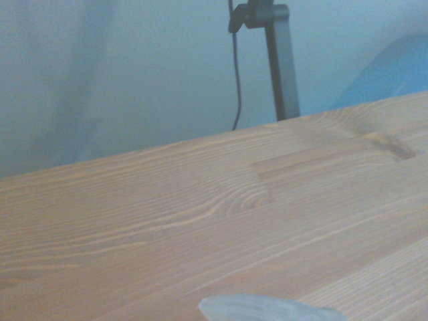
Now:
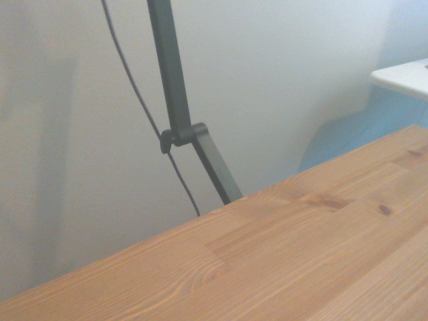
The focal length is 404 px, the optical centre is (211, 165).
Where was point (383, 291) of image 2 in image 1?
[425, 269]
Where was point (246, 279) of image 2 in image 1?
[286, 217]
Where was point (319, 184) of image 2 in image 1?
[391, 123]
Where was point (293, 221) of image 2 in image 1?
[351, 160]
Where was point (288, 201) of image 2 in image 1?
[352, 135]
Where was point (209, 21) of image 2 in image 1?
out of view
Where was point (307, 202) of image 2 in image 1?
[372, 142]
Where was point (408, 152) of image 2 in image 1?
out of view
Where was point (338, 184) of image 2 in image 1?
[412, 127]
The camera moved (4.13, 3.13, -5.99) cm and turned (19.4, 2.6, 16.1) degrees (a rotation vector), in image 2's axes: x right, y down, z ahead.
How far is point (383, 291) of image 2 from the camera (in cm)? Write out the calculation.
Match in image 1: (425, 269)
Lens distortion: small
Corrected for the turn = (425, 269) rotated by (-19.4, -2.6, -16.1) degrees = (471, 355)
Parallax in x = 471 - 383 = 88 px
Pixels from centre = 471 - 211 = 260 px
Depth = (focal length × move right - pixels from centre × move ahead) / parallax = (404 × 4.13 - 260 × (-5.99)) / 88 = (1668.52 - (-1557.4)) / 88 = 3225.92 / 88 = 36.7 cm
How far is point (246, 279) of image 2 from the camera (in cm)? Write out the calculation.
Match in image 1: (286, 217)
Lens distortion: small
Corrected for the turn = (286, 217) rotated by (-19.4, -2.6, -16.1) degrees = (307, 342)
Parallax in y = 342 - 279 = 63 px
Pixels from centre = 342 - 165 = 177 px
Depth = (focal length × move down - pixels from centre × move ahead) / parallax = (404 × 3.13 - 177 × (-5.99)) / 63 = (1264.52 - (-1060.23)) / 63 = 2324.75 / 63 = 36.9 cm
